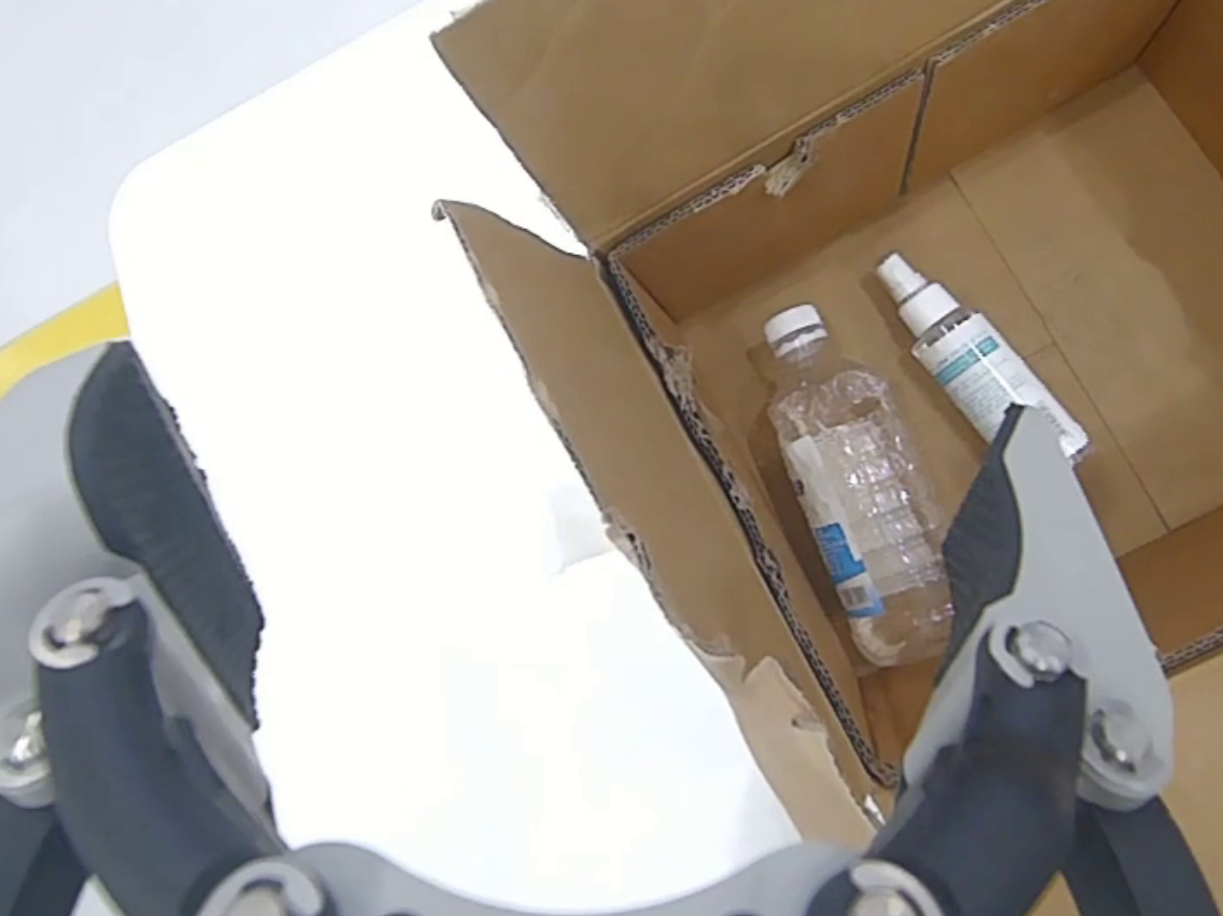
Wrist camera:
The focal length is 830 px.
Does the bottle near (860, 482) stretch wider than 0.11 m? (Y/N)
N
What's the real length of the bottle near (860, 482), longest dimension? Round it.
0.19 m
